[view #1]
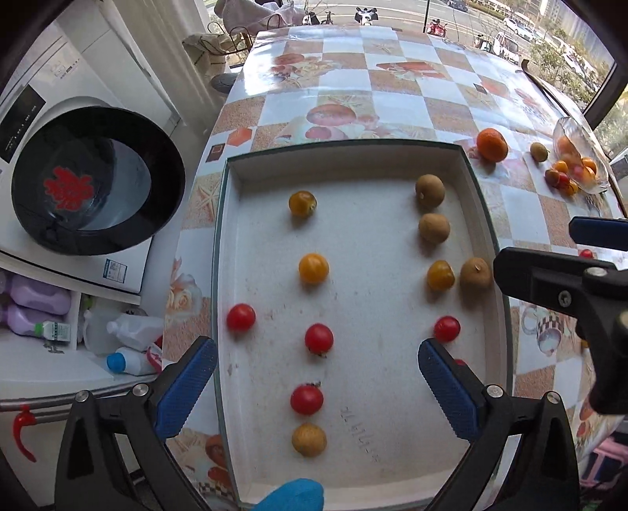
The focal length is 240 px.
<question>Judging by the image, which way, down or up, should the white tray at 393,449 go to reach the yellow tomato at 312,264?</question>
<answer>Up.</answer>
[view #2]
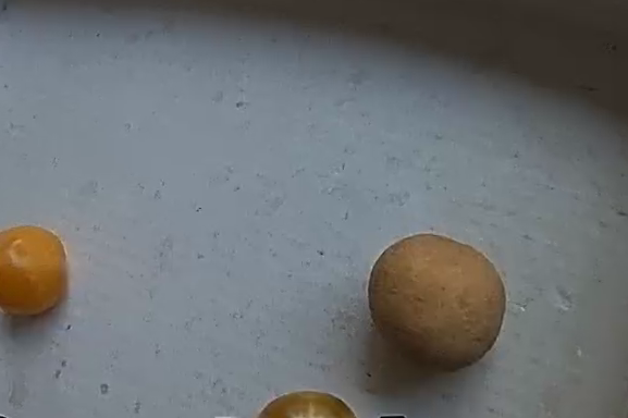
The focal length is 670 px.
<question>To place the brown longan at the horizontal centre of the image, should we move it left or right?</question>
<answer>Left.</answer>
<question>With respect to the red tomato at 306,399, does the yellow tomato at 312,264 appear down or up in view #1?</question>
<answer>Up.</answer>
